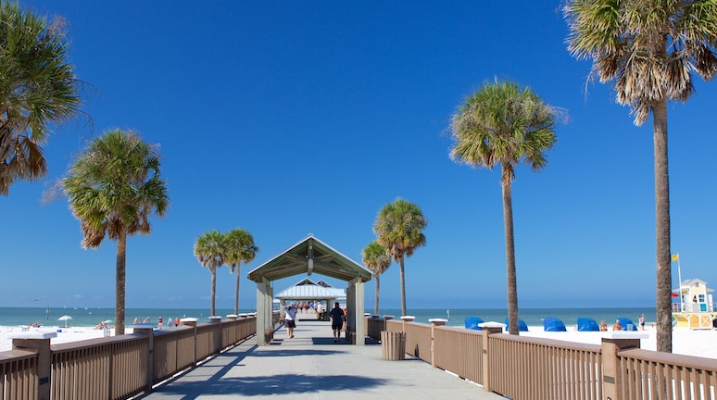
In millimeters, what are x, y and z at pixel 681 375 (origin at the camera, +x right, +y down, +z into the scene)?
(2650, 1445, 5428)

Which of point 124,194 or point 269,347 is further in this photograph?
point 269,347

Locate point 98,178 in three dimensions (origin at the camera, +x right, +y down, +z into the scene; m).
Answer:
(-7.17, -0.60, 16.91)

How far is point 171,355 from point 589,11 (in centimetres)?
958

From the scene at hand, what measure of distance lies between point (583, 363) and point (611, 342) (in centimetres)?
66

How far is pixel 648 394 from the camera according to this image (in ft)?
19.6

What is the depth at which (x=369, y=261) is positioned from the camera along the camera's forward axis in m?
49.5

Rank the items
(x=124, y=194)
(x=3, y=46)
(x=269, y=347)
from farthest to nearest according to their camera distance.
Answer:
(x=269, y=347) > (x=124, y=194) > (x=3, y=46)

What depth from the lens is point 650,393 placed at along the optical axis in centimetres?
596

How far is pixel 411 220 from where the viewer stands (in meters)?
36.3

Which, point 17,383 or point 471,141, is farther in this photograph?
point 471,141

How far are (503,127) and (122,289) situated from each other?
1104 cm

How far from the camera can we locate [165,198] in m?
18.1

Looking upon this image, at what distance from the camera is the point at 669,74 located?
9863 mm

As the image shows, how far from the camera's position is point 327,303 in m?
50.9

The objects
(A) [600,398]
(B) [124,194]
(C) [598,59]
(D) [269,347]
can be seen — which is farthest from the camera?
(D) [269,347]

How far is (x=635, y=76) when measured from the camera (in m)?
10.1

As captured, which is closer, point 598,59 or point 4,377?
point 4,377

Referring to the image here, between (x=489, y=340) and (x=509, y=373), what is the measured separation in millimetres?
1071

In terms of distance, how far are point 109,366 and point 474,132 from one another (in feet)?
37.7

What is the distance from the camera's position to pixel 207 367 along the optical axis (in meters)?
14.3

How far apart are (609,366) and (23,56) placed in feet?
29.0

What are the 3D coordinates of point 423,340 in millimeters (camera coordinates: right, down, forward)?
(1628, 3543, 16153)
